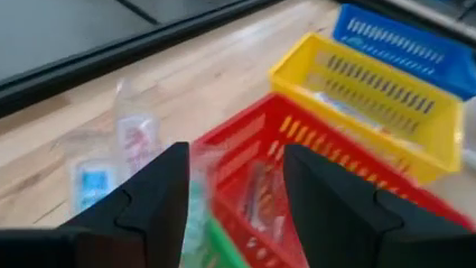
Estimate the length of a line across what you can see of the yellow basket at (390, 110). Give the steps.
Real span: about 15.7 cm
Edges: (292, 48), (460, 154)
Span in the image = sqrt((460 - 292)^2 + (154 - 48)^2) = 199 px
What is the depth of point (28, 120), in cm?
28.1
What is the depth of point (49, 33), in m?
1.856
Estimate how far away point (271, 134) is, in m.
0.285
